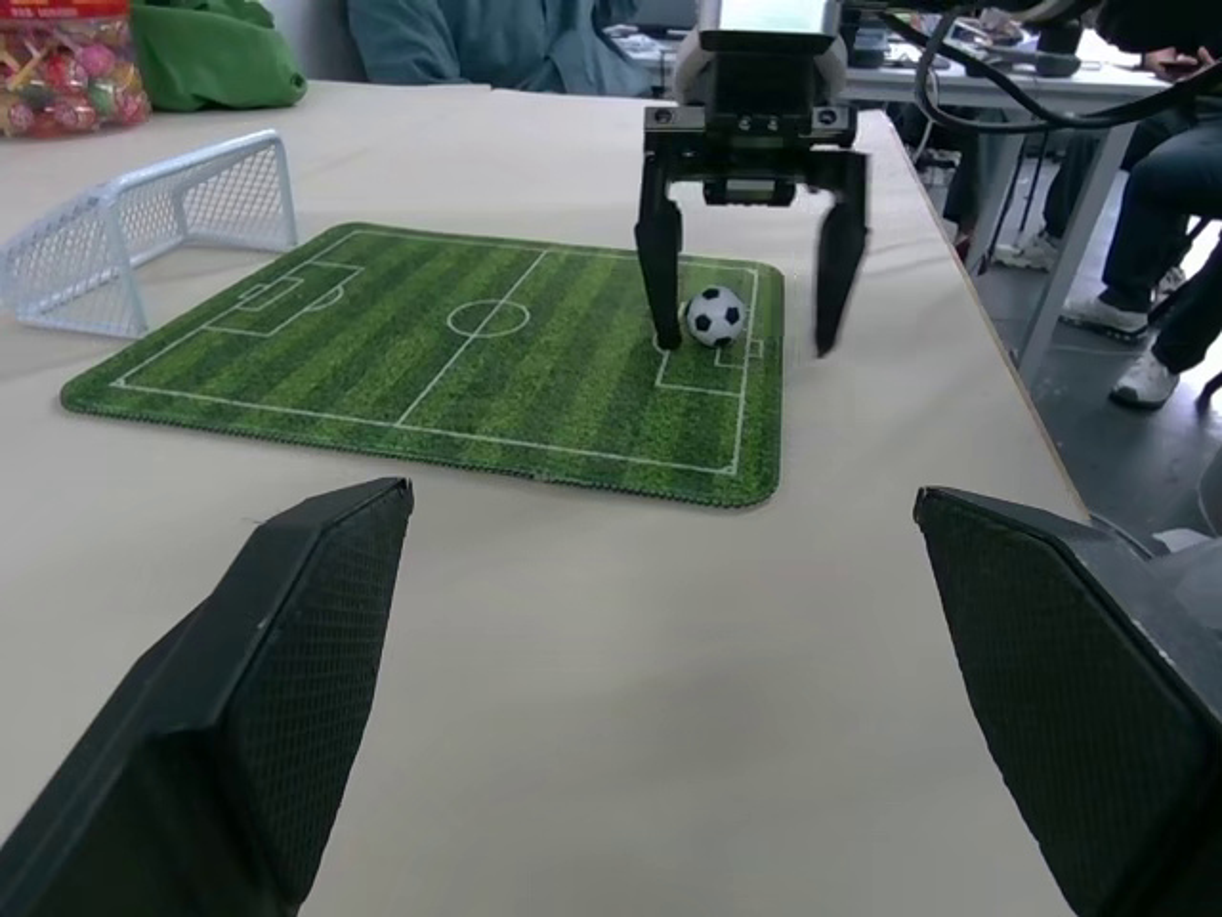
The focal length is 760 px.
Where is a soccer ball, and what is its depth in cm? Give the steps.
Location: (715, 310)
Edge pixels: (686, 317), (745, 317)
Size in the image = 745 - 686 = 59 px
Physical size ≈ 2.3 cm
Distance from the camera = focal length * physical size / size in the image = 760 * 2.3 / 59 = 29.6 cm
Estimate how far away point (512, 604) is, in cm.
17.8
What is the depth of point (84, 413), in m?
0.24
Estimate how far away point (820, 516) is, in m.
0.21
